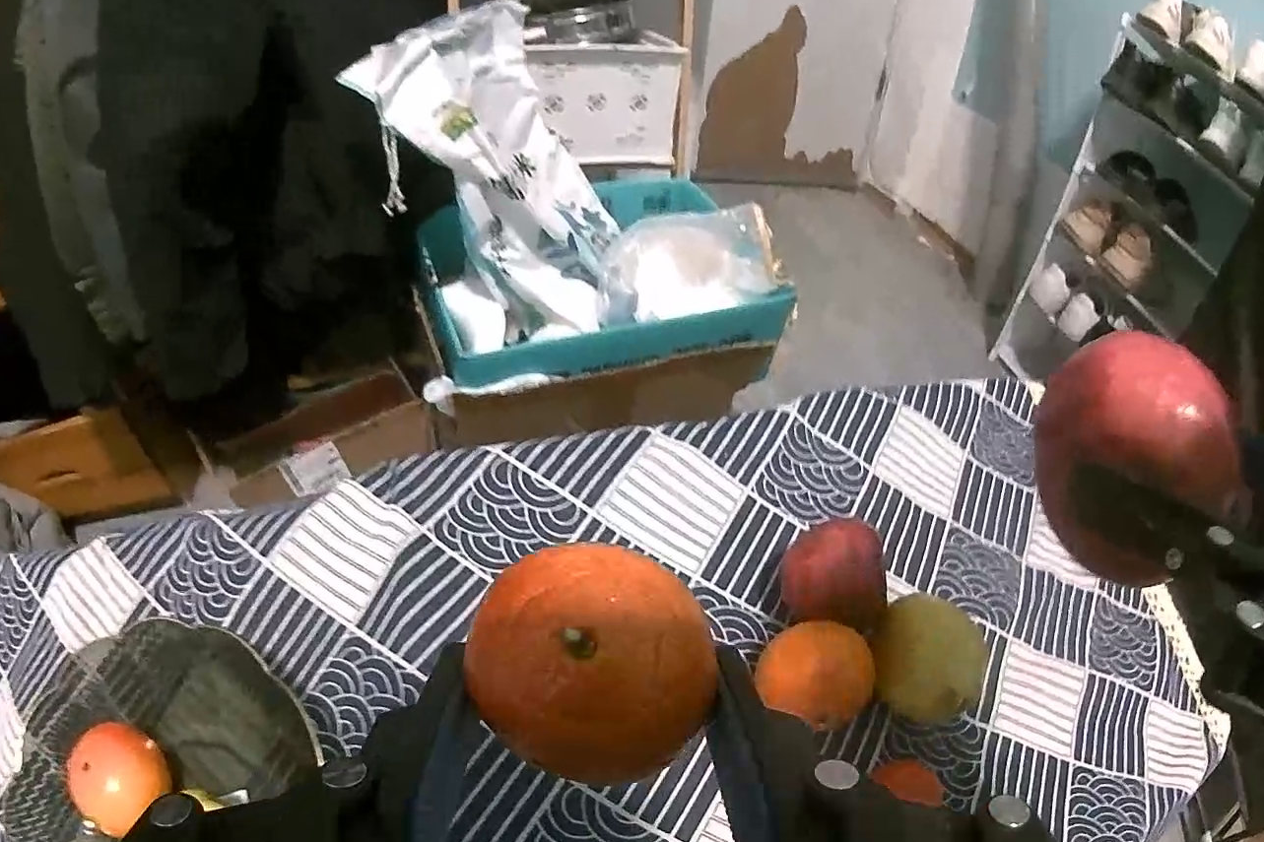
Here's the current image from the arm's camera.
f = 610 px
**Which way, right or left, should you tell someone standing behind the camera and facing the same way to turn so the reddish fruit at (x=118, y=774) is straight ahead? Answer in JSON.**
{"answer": "left"}

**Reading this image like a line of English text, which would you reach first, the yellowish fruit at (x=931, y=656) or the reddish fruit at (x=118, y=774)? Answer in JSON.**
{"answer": "the reddish fruit"}

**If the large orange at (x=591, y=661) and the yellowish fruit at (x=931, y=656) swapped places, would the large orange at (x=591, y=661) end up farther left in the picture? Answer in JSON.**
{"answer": "no"}

